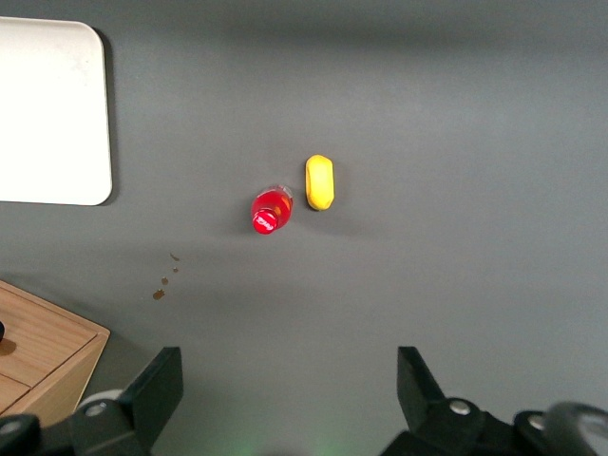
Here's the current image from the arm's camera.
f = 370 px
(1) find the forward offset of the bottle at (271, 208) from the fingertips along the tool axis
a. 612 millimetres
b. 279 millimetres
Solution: b
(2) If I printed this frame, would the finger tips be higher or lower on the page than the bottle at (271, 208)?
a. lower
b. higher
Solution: a
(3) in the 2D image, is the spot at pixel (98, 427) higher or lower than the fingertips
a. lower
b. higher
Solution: a
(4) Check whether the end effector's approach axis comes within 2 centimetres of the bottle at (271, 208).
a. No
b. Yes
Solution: a
